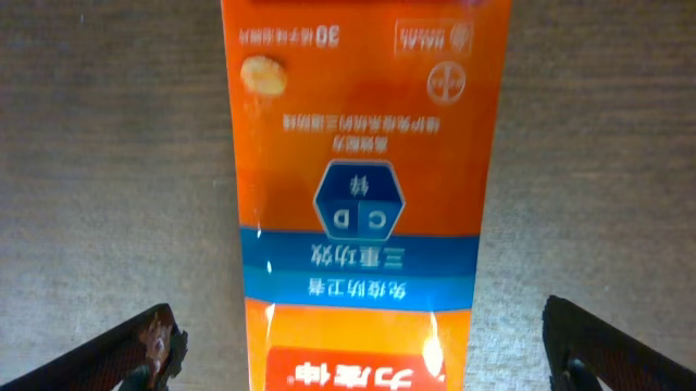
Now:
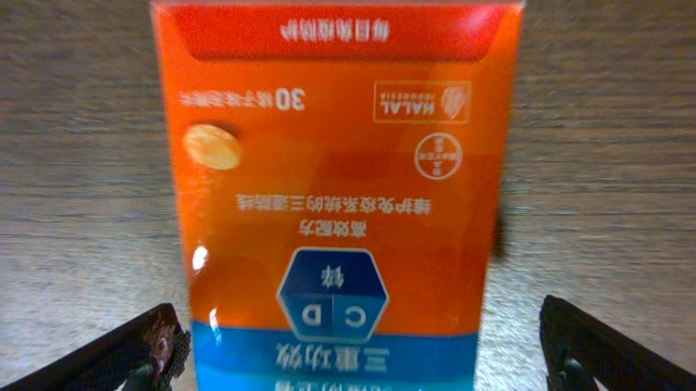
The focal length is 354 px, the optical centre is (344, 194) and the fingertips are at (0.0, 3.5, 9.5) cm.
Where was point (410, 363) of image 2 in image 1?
[422, 260]
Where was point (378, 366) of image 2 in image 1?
[396, 263]
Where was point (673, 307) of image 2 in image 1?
[653, 240]
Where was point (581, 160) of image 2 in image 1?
[573, 105]
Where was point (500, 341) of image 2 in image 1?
[500, 271]
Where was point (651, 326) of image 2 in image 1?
[633, 257]
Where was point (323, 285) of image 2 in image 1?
[351, 192]
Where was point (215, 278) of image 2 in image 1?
[262, 188]
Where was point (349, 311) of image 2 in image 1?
[372, 215]
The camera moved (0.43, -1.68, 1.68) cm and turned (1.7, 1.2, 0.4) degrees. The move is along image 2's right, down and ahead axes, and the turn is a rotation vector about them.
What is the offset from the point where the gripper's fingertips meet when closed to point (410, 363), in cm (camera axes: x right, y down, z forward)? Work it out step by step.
Same point in image 1: (422, 260)
Lens distortion: small
With the camera's turn undone = (422, 260) rotated by (-1.7, -1.2, -0.4) degrees = (415, 270)
Shift in y = 270 − 363 = -93 px
Pixels from centre = 270 − 194 = 76 px
Depth = (focal length × move down − pixels from centre × move ahead) ÷ shift = (354 × (-1.68) − 76 × 1.68) ÷ (-93) = (-594.72 − 127.68) ÷ (-93) = -722.4 ÷ (-93) = 7.8 cm
Right of the camera = (x − centre x) × depth ÷ focal length = (410 − 344) × 7.8 ÷ 354 = 1.5 cm
Down from the camera = (y − centre y) × depth ÷ focal length = (363 − 194) × 7.8 ÷ 354 = 3.7 cm
Offset = (right, down, depth) − fingertips = (1.5, 3.7, 7.8) − (0.0, 3.5, 9.5) = (1.5, 0.2, -1.7) cm
Would the fingertips close on that exact spot? yes
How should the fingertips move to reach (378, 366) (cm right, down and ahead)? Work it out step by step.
Same point in image 1: (396, 263)
Lens distortion: small
With the camera's turn undone = (396, 263) rotated by (-1.7, -1.2, -0.4) degrees = (389, 273)
Shift in y = 273 − 366 = -93 px
Pixels from centre = 273 − 194 = 79 px
Depth = (focal length × move down − pixels from centre × move ahead) ÷ shift = (354 × (-1.68) − 79 × 1.68) ÷ (-93) = (-594.72 − 132.72) ÷ (-93) = -727.44 ÷ (-93) = 7.8 cm
Right of the camera = (x − centre x) × depth ÷ focal length = (378 − 344) × 7.8 ÷ 354 = 0.7 cm
Down from the camera = (y − centre y) × depth ÷ focal length = (366 − 194) × 7.8 ÷ 354 = 3.8 cm
Offset = (right, down, depth) − fingertips = (0.7, 3.8, 7.8) − (0.0, 3.5, 9.5) = (0.7, 0.3, -1.7) cm
Would the fingertips close on that exact spot? yes
